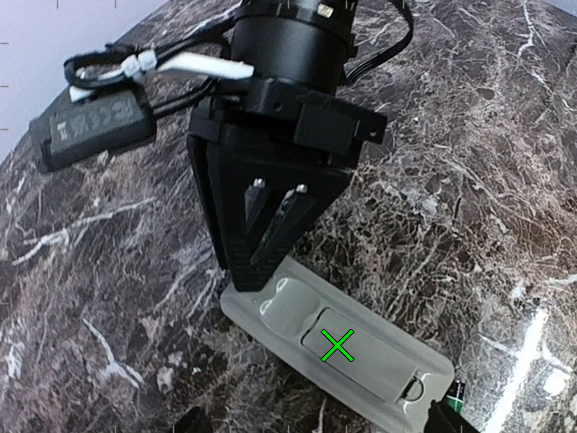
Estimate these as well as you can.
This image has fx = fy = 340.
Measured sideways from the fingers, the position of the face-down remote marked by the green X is 0.009 m right.
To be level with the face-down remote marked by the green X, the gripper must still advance 0.067 m.
